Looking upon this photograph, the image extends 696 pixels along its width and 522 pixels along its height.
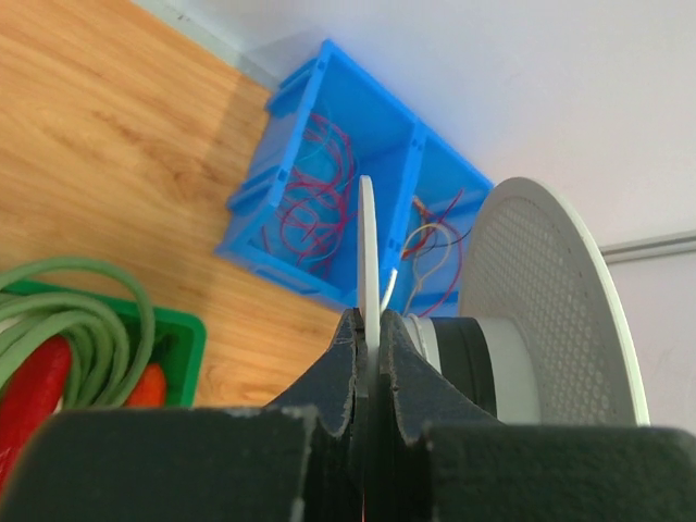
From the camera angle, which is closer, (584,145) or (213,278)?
(213,278)

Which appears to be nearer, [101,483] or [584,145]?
[101,483]

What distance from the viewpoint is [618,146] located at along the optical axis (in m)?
0.590

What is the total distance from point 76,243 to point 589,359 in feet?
1.397

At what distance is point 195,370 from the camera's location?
40.6 centimetres

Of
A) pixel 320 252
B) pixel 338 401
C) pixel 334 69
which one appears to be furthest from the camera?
pixel 320 252

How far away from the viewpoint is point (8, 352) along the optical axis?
0.298m

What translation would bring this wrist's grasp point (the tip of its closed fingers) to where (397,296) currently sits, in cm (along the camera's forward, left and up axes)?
(50.0, -6.1, -3.0)

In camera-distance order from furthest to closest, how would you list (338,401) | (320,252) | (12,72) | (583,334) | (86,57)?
(320,252) > (86,57) > (12,72) > (583,334) > (338,401)

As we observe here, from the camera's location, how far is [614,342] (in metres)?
0.116

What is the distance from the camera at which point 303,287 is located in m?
0.513

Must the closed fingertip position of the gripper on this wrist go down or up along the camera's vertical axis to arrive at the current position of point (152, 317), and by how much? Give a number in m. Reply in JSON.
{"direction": "down", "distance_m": 0.026}

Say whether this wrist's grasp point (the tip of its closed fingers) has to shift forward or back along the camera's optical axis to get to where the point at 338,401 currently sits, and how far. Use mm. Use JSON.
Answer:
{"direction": "back", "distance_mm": 69}

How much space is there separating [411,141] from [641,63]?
25.3 centimetres

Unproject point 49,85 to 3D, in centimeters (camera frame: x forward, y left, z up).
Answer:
(43.0, 26.2, 15.5)

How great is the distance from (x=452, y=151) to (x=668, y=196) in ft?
1.156

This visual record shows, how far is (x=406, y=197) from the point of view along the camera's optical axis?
0.531 m

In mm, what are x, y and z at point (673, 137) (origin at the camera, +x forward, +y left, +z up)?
(553, -404, 154)

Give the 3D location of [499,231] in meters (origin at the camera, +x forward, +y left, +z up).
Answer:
(0.198, -0.065, 0.013)

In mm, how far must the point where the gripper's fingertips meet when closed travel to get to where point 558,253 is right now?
64

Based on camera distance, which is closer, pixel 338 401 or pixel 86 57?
pixel 338 401

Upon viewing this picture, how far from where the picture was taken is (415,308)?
647 mm

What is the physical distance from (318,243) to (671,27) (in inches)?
16.74

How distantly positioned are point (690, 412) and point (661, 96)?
49.0 cm

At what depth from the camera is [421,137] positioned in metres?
0.564

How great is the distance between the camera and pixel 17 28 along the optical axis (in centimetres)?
42.3

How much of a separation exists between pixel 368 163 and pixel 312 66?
156 mm
